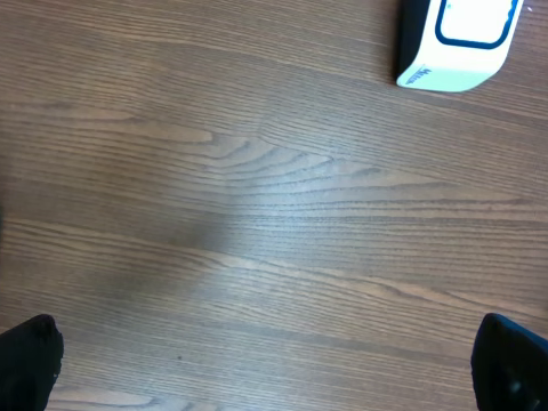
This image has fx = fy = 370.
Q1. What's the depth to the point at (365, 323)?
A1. The point at (365, 323) sits about 417 millimeters away.

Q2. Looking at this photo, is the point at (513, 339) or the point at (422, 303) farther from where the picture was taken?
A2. I'd go with the point at (422, 303).

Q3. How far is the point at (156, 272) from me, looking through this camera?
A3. Roughly 376 millimeters from the viewpoint.

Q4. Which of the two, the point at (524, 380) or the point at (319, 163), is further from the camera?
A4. The point at (319, 163) lies farther out.

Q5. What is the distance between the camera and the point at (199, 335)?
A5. That's 385 millimeters.

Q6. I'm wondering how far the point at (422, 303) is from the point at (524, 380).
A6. approx 379 millimeters

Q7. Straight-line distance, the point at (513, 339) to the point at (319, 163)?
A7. Straight line: 334 millimeters.

